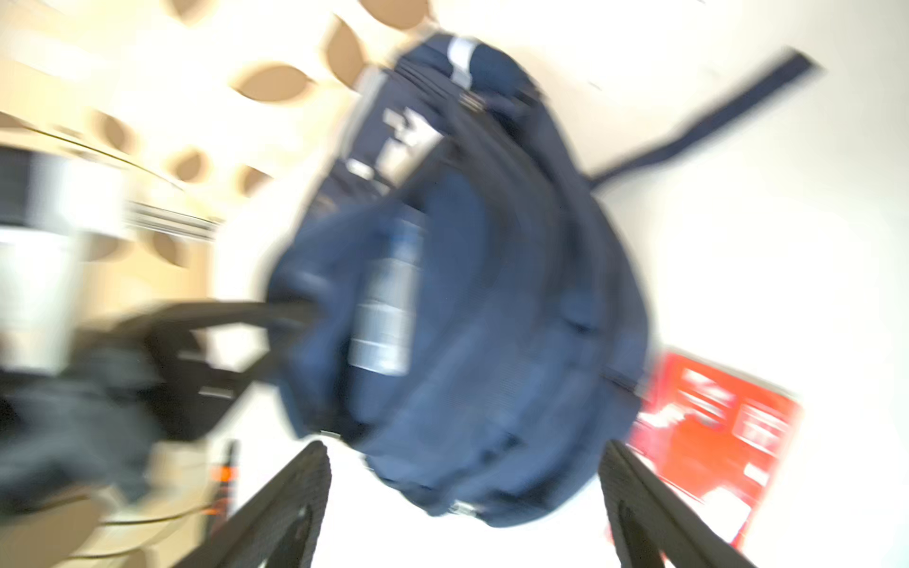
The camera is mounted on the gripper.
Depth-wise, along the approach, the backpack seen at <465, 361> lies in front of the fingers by 10.2 cm.
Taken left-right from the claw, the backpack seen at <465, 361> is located 0.4 cm right.
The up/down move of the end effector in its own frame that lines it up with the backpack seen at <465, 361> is 4.9 cm down.
